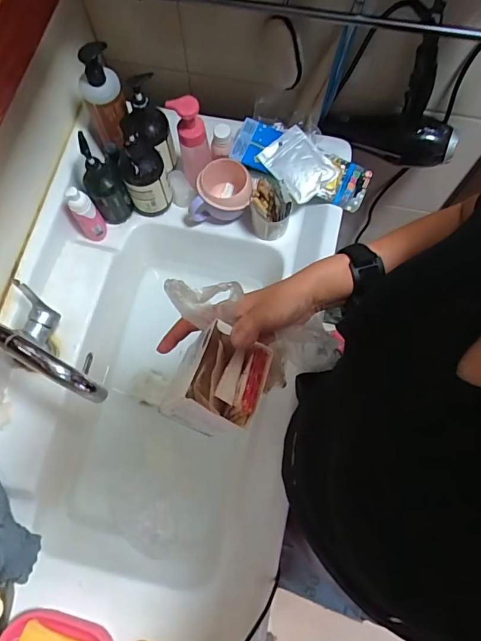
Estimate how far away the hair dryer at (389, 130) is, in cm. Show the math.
Endpoints: (320, 128), (453, 128)
Physical size ≈ 22.1 cm
Size in pixels = 453 − 320 = 133 px
Focal length ≈ 440 px
Depth = focal length × physical size ÷ size in pixels = 440 × 22.1 ÷ 133 = 73.1 cm
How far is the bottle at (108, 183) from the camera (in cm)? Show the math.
Endpoints: (77, 134), (131, 213)
Physical size ≈ 16.0 cm
Size in pixels = √((131 − 77)² + (213 − 134)²) = 96 px
Depth = focal length × physical size ÷ size in pixels = 440 × 16.0 ÷ 96 = 73.3 cm
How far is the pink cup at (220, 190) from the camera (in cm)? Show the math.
Endpoints: (223, 157), (223, 222)
Physical size ≈ 11.3 cm
Size in pixels = 222 − 157 = 65 px
Depth = focal length × physical size ÷ size in pixels = 440 × 11.3 ÷ 65 = 76.5 cm
